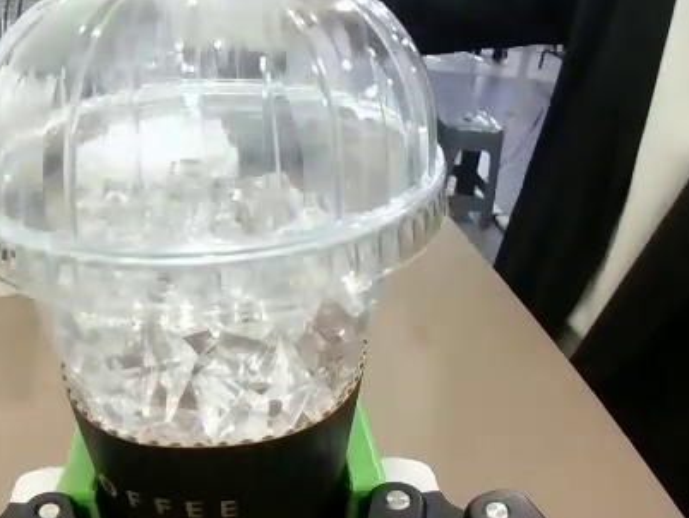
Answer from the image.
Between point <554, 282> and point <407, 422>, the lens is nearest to point <407, 422>.
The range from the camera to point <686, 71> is 387 millimeters.
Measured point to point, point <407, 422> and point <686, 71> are 316 millimeters apart.
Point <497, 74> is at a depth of 4751 millimeters.
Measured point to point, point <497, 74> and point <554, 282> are 4588 millimeters apart.
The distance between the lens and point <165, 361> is 83 millimeters.
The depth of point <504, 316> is 519 millimeters.
